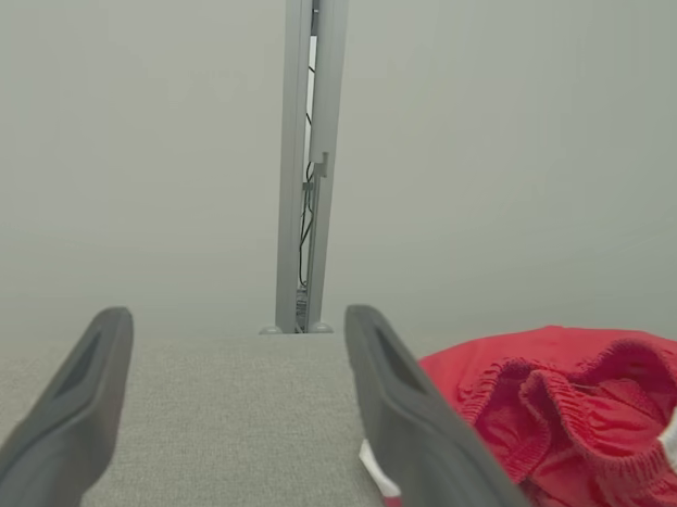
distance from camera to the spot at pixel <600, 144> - 80.9 cm
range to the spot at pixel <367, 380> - 9.1 cm
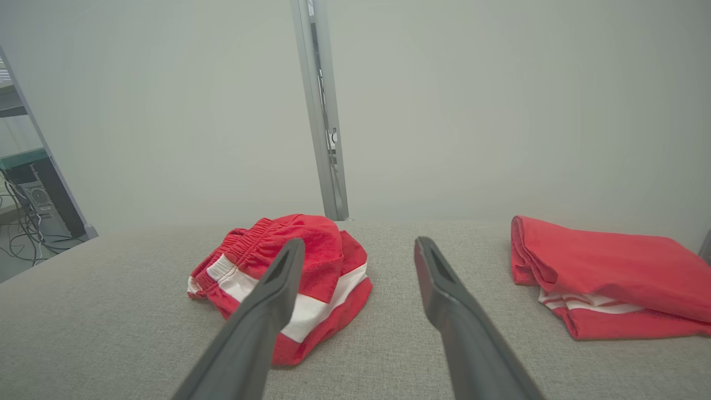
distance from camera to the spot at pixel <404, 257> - 35.8 cm
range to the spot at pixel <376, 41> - 60.8 cm
